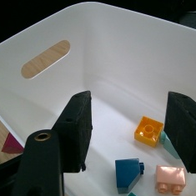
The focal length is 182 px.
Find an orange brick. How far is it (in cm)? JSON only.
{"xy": [148, 130], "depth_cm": 26.0}
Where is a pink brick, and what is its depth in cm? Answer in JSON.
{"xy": [171, 178], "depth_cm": 20.0}
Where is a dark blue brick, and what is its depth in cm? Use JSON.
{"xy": [128, 174], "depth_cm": 20.6}
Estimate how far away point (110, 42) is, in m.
0.274
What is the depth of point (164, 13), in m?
1.483
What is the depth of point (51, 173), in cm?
5.2
